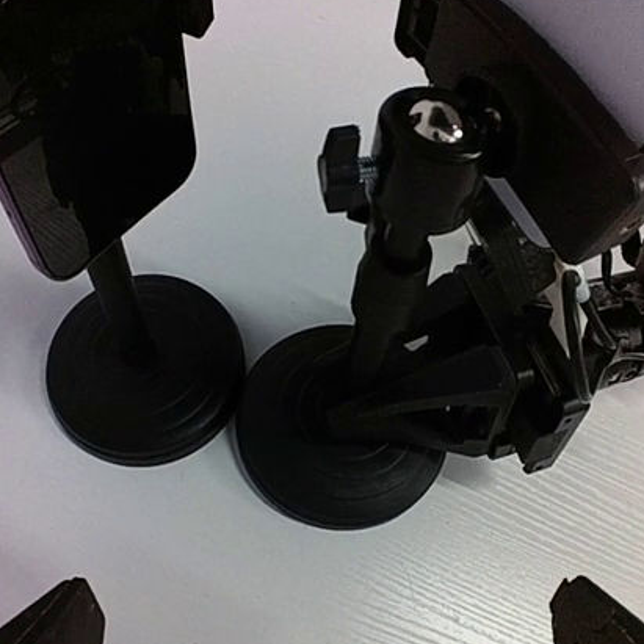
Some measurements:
Input: In which lateral direction, left or right, does the purple-edged phone at <72, 119> sit relative to the gripper? Tell me briefly.
Output: Left, that's it.
Input: fingertips to the purple-edged phone at <72, 119>, forward component along the tool axis only? Tell me briefly.
Output: Still 7.1 cm.
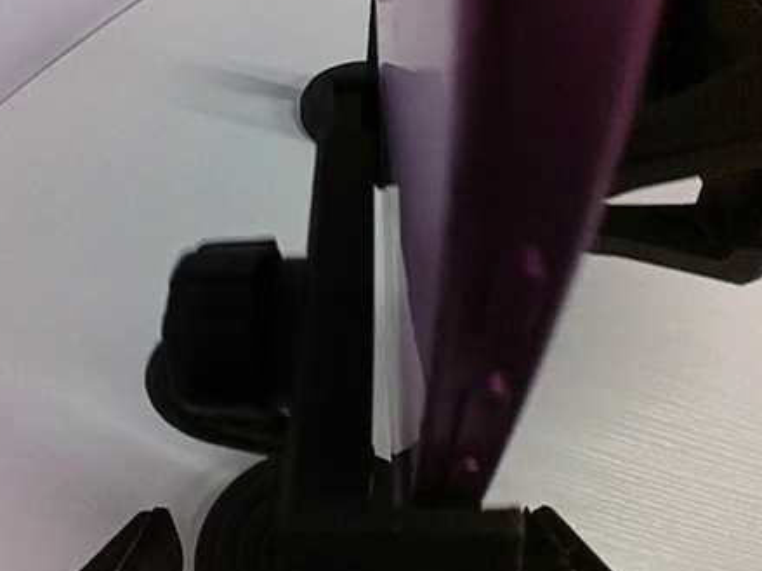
Input: In which lateral direction, left or right, does the phone at <535, 94> sit relative to the gripper? Tell me briefly.
Output: Right, that's it.
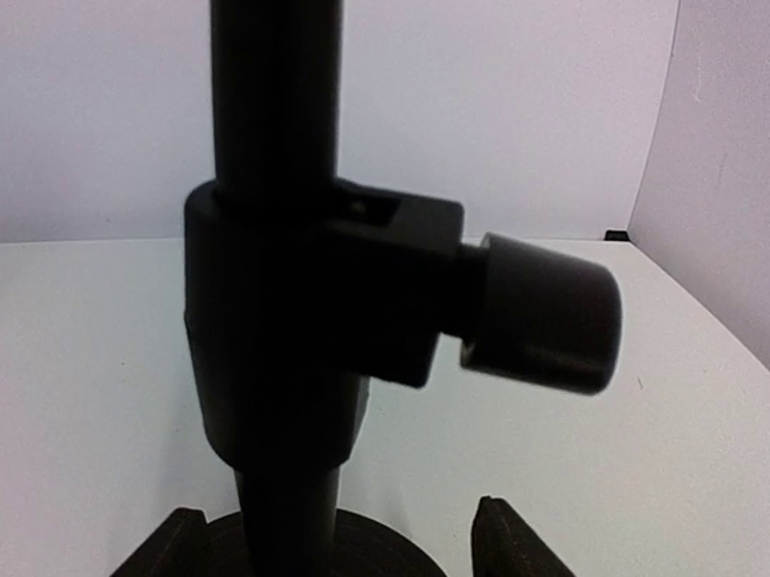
Input: In which lateral direction, left or right, does the locking knob at <544, 312> sit relative to the gripper? Tell me briefly.
Output: Right, that's it.
